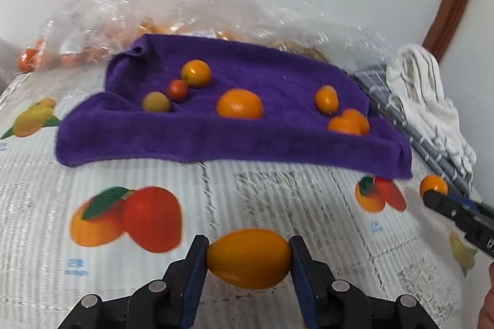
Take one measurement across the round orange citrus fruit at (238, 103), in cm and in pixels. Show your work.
Physical size ~ 4.1 cm
Endpoints: (217, 102), (262, 105)
Size in pixels = sqrt((262 - 217)**2 + (105 - 102)**2) = 45 px
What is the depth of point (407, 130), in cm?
32.8
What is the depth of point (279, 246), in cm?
10.8
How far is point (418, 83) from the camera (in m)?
0.325
